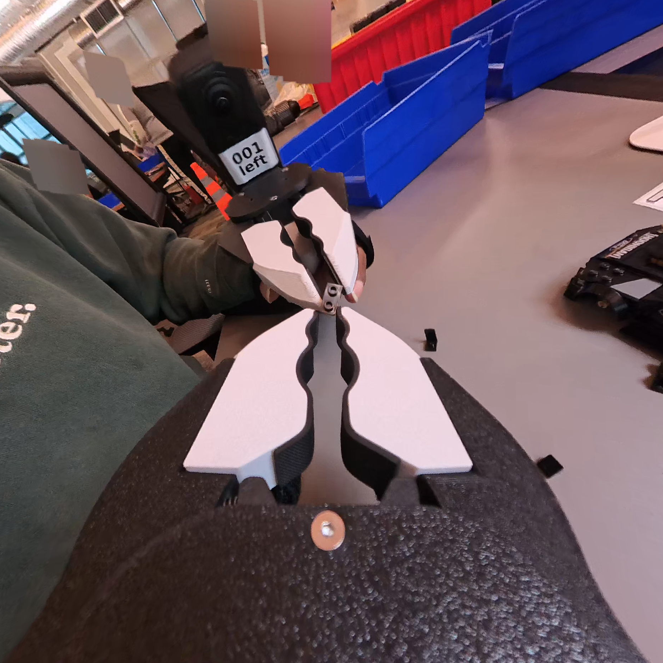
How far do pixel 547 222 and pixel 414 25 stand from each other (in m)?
0.64

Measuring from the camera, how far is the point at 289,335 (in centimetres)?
10.7

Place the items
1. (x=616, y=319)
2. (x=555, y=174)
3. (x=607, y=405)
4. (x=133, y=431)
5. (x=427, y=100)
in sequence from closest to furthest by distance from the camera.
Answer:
(x=607, y=405) → (x=616, y=319) → (x=133, y=431) → (x=555, y=174) → (x=427, y=100)

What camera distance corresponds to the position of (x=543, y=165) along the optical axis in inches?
12.77

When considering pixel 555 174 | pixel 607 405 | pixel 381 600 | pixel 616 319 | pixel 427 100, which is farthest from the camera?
pixel 427 100

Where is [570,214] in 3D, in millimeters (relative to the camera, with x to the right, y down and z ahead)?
(215, -106, 260)

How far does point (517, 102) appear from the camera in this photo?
46.2cm

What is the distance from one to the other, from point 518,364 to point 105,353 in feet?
0.97

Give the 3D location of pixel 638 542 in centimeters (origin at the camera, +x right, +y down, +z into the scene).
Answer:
(13.0, 8.9, 12.3)

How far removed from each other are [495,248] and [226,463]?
29.2cm

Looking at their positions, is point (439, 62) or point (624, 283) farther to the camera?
point (439, 62)

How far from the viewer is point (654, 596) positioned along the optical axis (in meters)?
0.11

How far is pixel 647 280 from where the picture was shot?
0.547 feet

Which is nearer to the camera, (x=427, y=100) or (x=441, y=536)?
(x=441, y=536)

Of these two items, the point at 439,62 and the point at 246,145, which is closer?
the point at 246,145

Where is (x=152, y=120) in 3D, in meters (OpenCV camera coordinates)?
(-2.283, -2.680, 3.605)

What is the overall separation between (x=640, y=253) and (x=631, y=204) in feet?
0.35

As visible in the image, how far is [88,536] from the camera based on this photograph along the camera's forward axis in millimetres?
52

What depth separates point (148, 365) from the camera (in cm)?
23.7

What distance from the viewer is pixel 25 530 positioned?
0.489 ft

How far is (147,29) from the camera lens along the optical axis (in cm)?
455.0

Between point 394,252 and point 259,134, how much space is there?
0.18 metres

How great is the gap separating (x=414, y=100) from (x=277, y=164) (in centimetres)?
25.7
